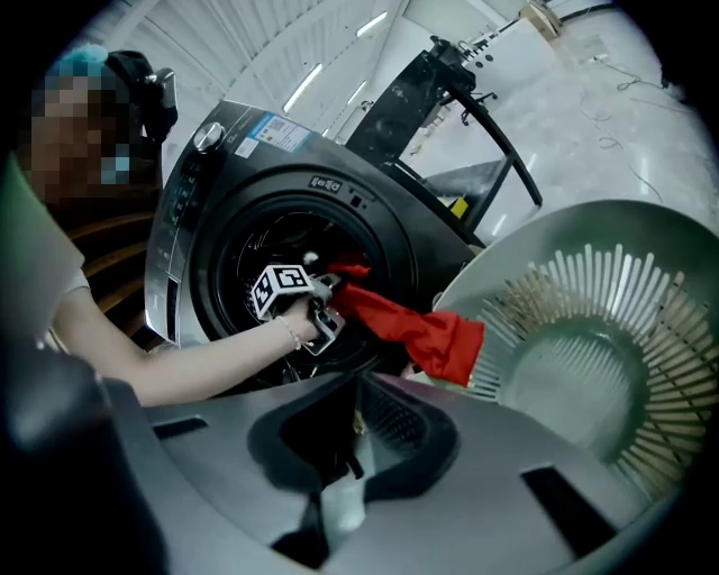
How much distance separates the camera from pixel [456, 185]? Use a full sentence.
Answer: The range from the camera to pixel [456, 185] is 72.0 cm.
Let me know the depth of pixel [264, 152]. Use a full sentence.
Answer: The distance between the lens and pixel [264, 152] is 23.3 cm.
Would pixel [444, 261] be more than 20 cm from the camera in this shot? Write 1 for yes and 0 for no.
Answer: 1
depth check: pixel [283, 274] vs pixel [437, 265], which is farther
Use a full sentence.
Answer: Between pixel [437, 265] and pixel [283, 274], the one that lies farther from the camera is pixel [437, 265].
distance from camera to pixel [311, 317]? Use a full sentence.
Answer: The distance between the lens and pixel [311, 317] is 26.8 cm.
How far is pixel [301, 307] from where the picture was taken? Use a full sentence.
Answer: The z-distance from the camera to pixel [301, 307] is 26.4 cm.
